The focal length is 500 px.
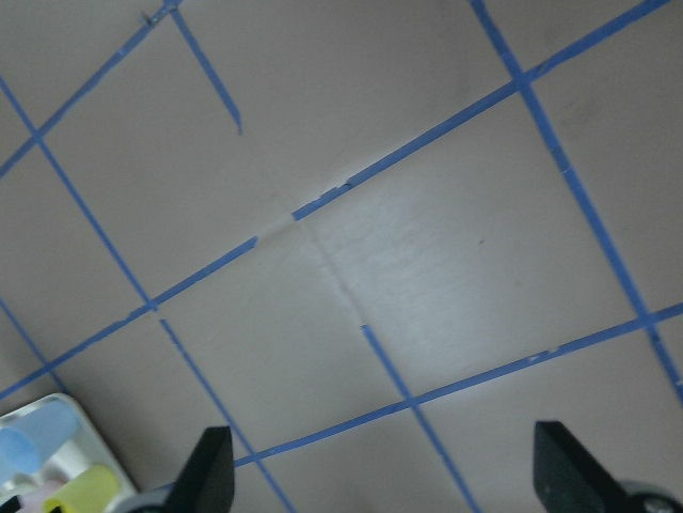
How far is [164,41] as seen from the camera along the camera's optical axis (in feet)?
1.638

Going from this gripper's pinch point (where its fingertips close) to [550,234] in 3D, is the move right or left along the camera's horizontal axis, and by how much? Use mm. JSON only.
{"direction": "right", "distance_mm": 174}

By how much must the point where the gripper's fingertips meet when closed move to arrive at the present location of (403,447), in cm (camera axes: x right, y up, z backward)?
(5.8, -16.2, -41.1)

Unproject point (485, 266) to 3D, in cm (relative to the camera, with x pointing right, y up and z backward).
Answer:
(13.5, -1.0, -47.4)

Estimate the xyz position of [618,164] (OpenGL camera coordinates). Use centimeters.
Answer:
(22.8, 7.7, -41.1)

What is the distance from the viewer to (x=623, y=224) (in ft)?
1.393

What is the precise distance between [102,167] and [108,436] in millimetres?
408

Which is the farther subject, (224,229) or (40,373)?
(40,373)

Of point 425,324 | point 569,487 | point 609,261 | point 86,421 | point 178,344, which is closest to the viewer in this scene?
point 569,487

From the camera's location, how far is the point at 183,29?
0.490m

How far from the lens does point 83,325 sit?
67.0 centimetres

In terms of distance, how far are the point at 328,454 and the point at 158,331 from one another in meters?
0.263

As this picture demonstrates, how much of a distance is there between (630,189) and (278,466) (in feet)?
1.689

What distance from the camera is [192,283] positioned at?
58.9cm

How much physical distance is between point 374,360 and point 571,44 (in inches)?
13.92

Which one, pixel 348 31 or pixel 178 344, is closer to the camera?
pixel 348 31

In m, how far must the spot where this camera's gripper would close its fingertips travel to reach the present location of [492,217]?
0.335

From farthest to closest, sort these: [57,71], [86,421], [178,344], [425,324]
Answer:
[86,421]
[178,344]
[57,71]
[425,324]

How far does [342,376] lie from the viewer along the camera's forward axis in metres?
0.566

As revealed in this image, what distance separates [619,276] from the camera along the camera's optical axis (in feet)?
1.439

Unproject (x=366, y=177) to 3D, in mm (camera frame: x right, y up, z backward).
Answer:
(22, 76, -482)

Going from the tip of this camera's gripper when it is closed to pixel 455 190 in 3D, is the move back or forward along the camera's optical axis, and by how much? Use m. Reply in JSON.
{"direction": "forward", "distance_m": 0.299}

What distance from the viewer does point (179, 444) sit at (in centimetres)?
68.9

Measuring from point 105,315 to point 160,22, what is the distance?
14.63 inches

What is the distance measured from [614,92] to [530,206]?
11.0 cm

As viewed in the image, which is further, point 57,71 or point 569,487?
point 57,71

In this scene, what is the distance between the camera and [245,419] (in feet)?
2.079
